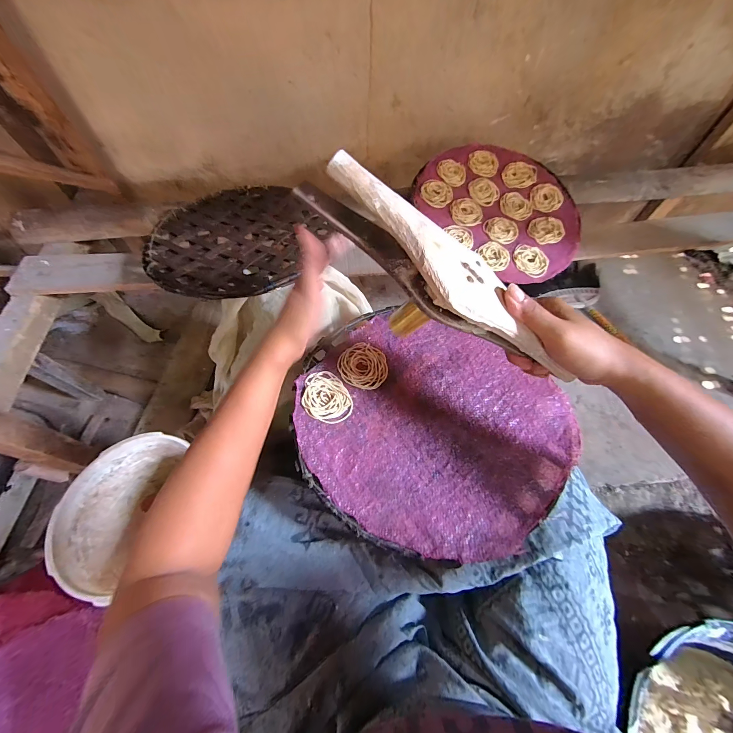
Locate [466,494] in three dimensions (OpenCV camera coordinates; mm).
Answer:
(119, 152, 369)

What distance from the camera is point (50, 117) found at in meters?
0.644

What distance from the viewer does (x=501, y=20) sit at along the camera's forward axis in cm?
65.2

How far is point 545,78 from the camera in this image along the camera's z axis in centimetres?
74.2

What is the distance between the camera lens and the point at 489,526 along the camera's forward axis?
1.141 feet

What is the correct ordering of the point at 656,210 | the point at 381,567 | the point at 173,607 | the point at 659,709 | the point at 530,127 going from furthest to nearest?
the point at 656,210 → the point at 530,127 → the point at 659,709 → the point at 381,567 → the point at 173,607

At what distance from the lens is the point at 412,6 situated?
63.6 cm

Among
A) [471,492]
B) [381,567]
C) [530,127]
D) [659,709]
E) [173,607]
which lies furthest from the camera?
[530,127]

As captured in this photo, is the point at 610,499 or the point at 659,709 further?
the point at 610,499

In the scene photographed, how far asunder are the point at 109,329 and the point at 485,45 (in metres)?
1.275

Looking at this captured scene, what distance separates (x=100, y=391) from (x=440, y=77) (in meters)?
1.167

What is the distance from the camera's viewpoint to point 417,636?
0.421m

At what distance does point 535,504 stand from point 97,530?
0.682 metres

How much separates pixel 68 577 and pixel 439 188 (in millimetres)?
936

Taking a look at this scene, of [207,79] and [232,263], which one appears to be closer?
[232,263]

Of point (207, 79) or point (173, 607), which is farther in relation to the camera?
point (207, 79)

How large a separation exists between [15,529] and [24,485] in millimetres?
91

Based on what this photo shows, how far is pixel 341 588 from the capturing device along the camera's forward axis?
39.5 centimetres

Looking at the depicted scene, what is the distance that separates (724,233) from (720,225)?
0.063 ft

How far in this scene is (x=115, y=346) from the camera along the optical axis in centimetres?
98.6

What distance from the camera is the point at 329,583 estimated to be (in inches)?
15.32

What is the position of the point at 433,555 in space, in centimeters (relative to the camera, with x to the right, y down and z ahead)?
(7.2, 20.3, 33.2)

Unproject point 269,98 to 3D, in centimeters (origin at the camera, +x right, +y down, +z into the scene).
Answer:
(-24.3, -66.8, 77.3)
